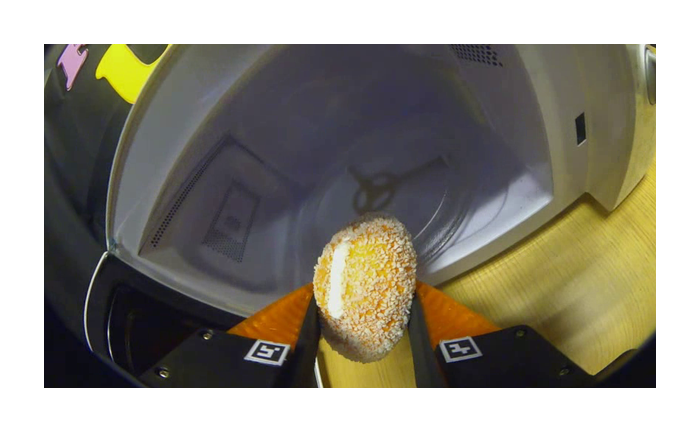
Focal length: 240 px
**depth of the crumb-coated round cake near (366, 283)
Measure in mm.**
114mm

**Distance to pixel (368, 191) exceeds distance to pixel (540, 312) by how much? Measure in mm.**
159mm

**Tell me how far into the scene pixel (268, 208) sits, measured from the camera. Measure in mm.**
340mm

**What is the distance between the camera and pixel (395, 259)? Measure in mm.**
121mm

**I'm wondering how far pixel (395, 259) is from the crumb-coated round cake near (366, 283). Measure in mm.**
21mm

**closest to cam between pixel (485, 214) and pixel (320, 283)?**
pixel (320, 283)

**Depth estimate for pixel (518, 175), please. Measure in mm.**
153mm

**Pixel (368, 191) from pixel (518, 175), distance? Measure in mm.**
169mm

